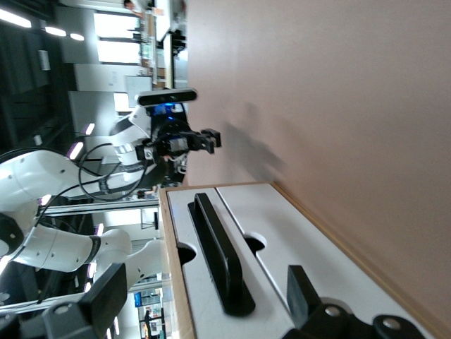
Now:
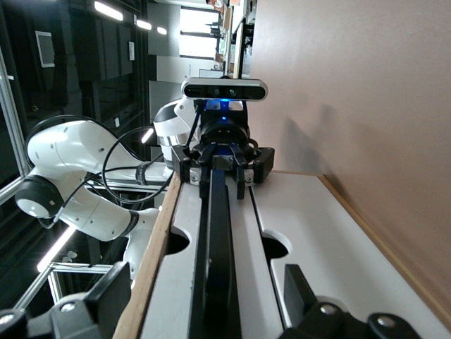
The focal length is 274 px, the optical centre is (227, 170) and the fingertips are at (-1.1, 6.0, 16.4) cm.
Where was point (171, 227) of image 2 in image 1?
[177, 243]
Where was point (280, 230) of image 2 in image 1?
[254, 230]
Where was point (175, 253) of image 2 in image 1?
[190, 261]
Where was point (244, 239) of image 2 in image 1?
[233, 242]
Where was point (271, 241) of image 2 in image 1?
[251, 240]
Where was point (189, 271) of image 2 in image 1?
[205, 271]
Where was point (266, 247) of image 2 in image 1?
[249, 244]
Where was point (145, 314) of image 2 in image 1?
[189, 302]
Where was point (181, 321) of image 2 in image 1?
[214, 302]
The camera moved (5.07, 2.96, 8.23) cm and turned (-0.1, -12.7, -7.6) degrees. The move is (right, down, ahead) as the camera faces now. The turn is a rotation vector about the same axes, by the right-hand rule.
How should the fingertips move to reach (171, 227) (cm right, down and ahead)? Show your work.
In image 1: (177, 243)
Lens distortion: small
Corrected for the turn = (177, 243) rotated by (0.1, 12.7, 7.6) degrees = (229, 238)
Parallax in x = 229 − 171 = 58 px
Pixels from centre = 229 − 227 = 2 px
Depth = (focal length × move right − pixels from centre × move ahead) ÷ parallax = (274 × 5.07 − 2 × 8.23) ÷ 58 = (1389.18 − 16.46) ÷ 58 = 1372.72 ÷ 58 = 23.7 cm
Right of the camera = (x − centre x) × depth ÷ focal length = (171 − 227) × 23.7 ÷ 274 = -4.8 cm
Down from the camera = (y − centre y) × depth ÷ focal length = (227 − 170) × 23.7 ÷ 274 = 4.9 cm
From the fingertips = (right, down, depth) − fingertips = (-4.8, 4.9, 23.7) − (-1.1, 6.0, 16.4) = (-3.7, -1.1, 7.3) cm
Between the fingers? no
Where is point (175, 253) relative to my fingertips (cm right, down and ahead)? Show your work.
In image 1: (190, 261)
Lens distortion: small
Corrected for the turn = (190, 261) rotated by (0.1, 12.7, 7.6) degrees = (239, 258)
Parallax in x = 239 − 175 = 64 px
Pixels from centre = 239 − 227 = 12 px
Depth = (focal length × move right − pixels from centre × move ahead) ÷ parallax = (274 × 5.07 − 12 × 8.23) ÷ 64 = (1389.18 − 98.76) ÷ 64 = 1290.42 ÷ 64 = 20.2 cm
Right of the camera = (x − centre x) × depth ÷ focal length = (175 − 227) × 20.2 ÷ 274 = -3.8 cm
Down from the camera = (y − centre y) × depth ÷ focal length = (253 − 170) × 20.2 ÷ 274 = 6.1 cm
From the fingertips = (right, down, depth) − fingertips = (-3.8, 6.1, 20.2) − (-1.1, 6.0, 16.4) = (-2.7, 0.1, 3.8) cm
Between the fingers? no
